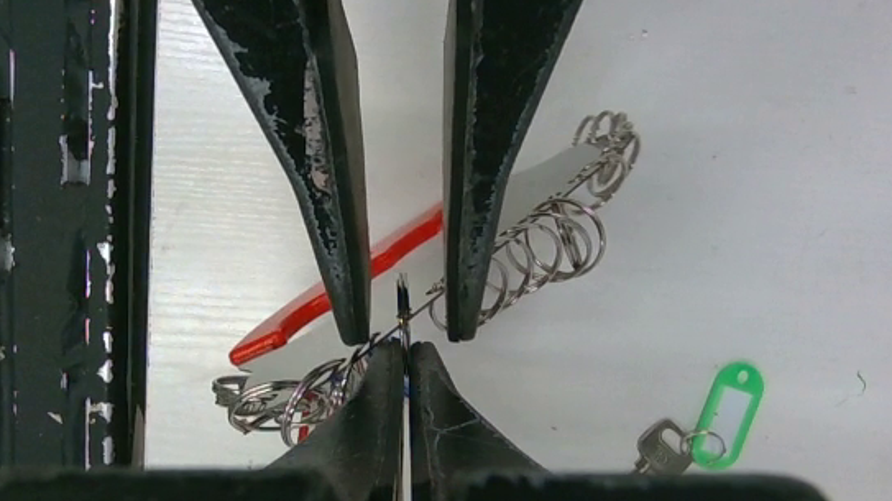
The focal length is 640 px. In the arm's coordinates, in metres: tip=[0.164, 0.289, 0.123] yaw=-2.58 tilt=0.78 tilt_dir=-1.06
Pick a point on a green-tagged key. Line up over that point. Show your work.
Green-tagged key: pixel (718, 439)
Spot straight below the gripper: (394, 292)
Error right in the picture ≈ 0.138 m
Error up in the picture ≈ -0.063 m
Picture right, in the arm's axes = (cos(yaw), sin(yaw)) = (cos(-2.58), sin(-2.58)) = (-0.846, -0.533)
Picture up, in the arm's axes = (-sin(yaw), cos(yaw)) = (0.533, -0.846)
Move = error right * picture right + error up * picture up = 0.138 * (-0.846, -0.533) + (-0.063) * (0.533, -0.846) = (-0.150, -0.020) m
New position = tip + move = (0.164, 0.289) + (-0.150, -0.020) = (0.014, 0.269) m
Length of the move = sqrt((-0.150)^2 + (-0.020)^2) = 0.151 m
Already lined up (within 0.02 m)? 0.151 >= 0.02, so no
